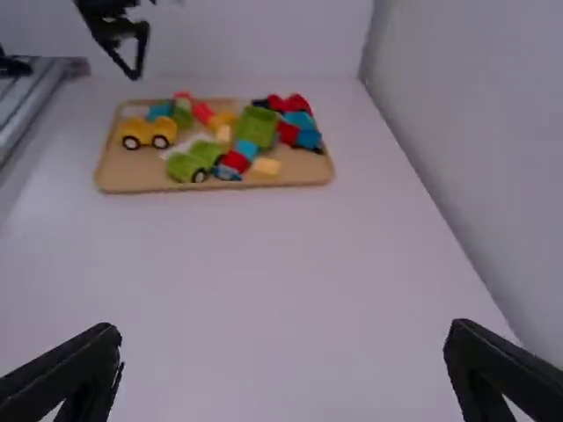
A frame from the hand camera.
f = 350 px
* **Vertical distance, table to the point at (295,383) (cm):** 0.0
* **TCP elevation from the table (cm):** 27.8
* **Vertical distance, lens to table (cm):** 37.1
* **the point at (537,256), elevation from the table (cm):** 7.1
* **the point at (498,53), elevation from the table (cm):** 21.6
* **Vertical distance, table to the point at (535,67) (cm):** 22.7
